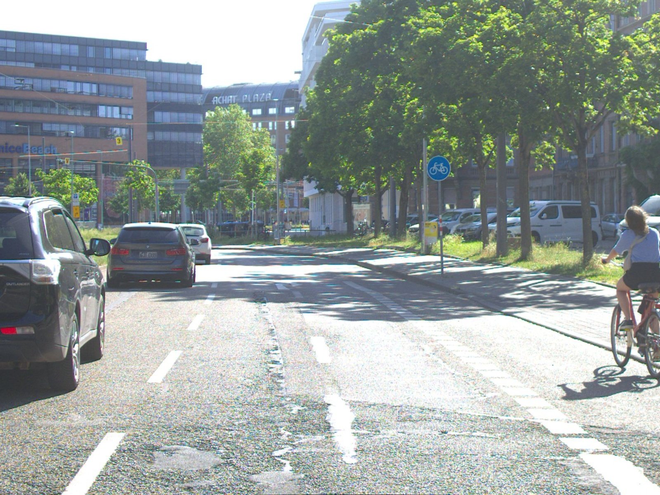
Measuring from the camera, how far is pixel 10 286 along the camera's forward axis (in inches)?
427

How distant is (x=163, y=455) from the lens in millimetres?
9284

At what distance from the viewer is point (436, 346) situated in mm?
16966

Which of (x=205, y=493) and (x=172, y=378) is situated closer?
(x=205, y=493)

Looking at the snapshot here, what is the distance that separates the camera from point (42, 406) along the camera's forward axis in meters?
11.4

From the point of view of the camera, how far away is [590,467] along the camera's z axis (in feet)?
29.4

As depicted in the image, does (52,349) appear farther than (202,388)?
No

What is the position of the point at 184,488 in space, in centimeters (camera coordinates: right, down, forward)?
(-85, 140, 828)

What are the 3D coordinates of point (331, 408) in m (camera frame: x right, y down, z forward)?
(0.01, 1.29, 11.34)

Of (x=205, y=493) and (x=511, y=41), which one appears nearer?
(x=205, y=493)

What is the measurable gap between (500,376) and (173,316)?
8.45 metres

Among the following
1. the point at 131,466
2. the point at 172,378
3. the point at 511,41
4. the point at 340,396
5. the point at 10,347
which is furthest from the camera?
the point at 511,41

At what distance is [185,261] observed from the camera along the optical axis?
29.1 m

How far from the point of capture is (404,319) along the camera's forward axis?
68.9ft

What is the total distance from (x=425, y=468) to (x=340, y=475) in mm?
646

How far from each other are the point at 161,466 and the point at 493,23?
26.1m

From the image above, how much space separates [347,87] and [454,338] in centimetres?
4788

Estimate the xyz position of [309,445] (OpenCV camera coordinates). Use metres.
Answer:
(-0.14, 1.33, 9.61)

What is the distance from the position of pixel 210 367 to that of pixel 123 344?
266 centimetres

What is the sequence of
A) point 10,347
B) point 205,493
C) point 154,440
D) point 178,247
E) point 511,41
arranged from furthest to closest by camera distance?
point 511,41 > point 178,247 > point 10,347 > point 154,440 > point 205,493

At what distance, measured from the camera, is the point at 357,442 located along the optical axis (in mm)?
9665

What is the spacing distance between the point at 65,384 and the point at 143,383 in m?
1.42

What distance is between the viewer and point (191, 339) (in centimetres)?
1738
